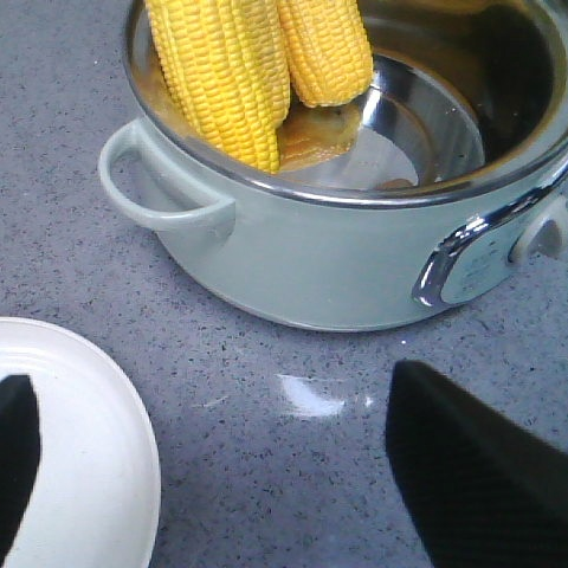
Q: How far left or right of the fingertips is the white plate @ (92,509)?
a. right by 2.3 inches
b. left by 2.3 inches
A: b. left by 2.3 inches
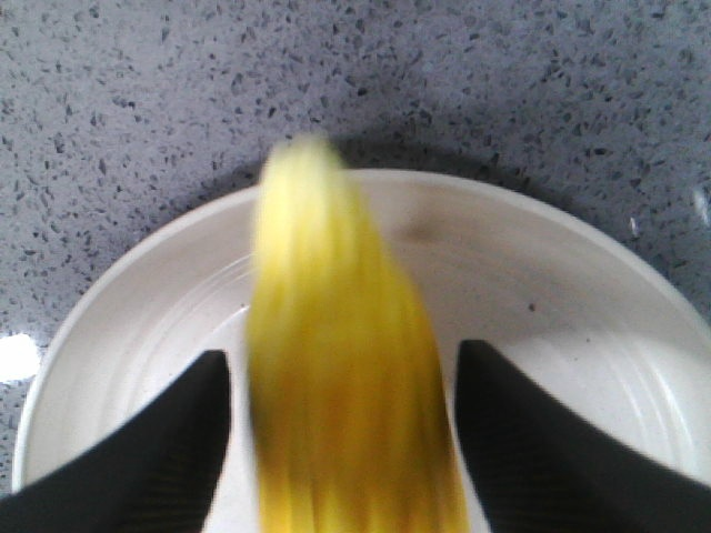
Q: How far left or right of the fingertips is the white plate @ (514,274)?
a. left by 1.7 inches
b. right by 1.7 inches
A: b. right by 1.7 inches
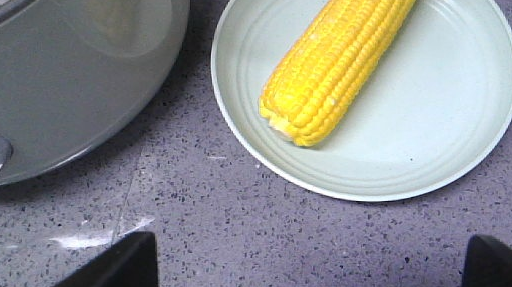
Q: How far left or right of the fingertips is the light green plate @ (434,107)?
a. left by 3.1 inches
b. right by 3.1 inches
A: b. right by 3.1 inches
